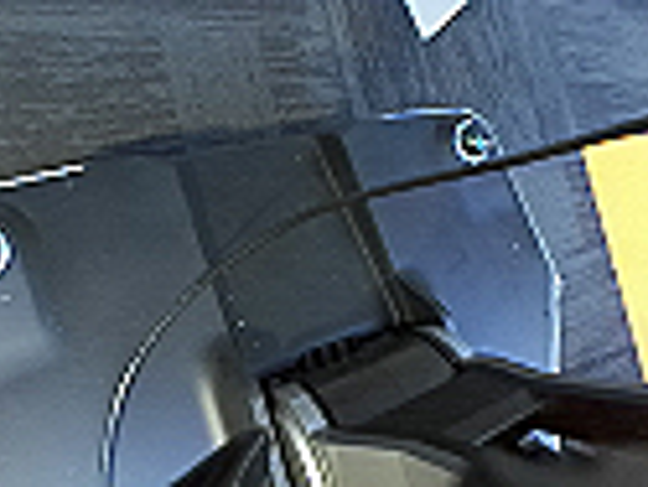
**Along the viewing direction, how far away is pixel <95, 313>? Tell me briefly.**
That's 38.2 centimeters.

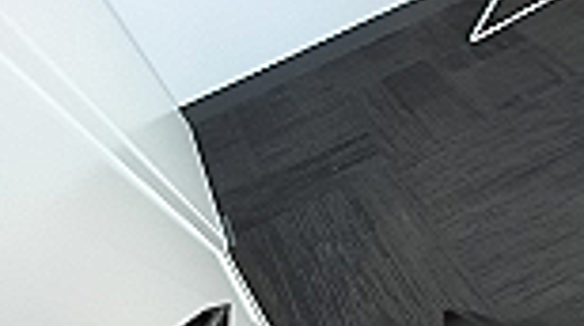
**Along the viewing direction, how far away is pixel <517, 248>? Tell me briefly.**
That's 81.9 centimeters.

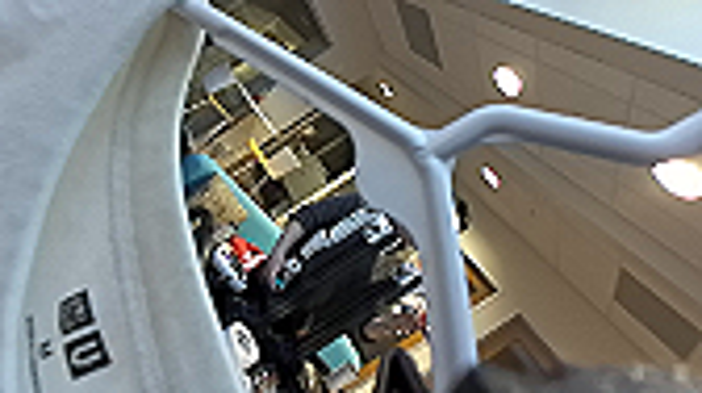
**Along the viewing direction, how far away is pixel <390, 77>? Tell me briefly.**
That's 393.3 centimeters.

